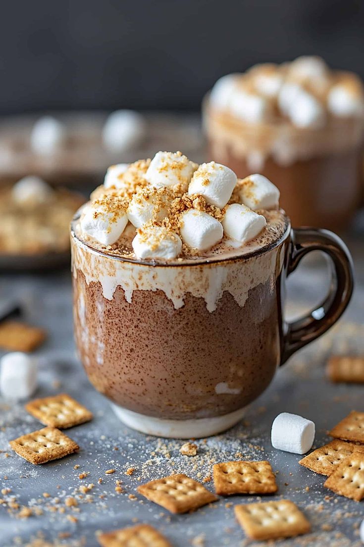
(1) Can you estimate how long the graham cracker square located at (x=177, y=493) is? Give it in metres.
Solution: About 0.033 m.
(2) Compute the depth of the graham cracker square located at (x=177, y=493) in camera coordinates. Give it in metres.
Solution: About 0.465 m.
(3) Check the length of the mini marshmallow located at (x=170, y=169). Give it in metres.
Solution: About 0.022 m.
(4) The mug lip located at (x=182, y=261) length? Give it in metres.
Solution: About 0.084 m.
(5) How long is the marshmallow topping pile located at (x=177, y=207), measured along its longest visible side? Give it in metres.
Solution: About 0.083 m.
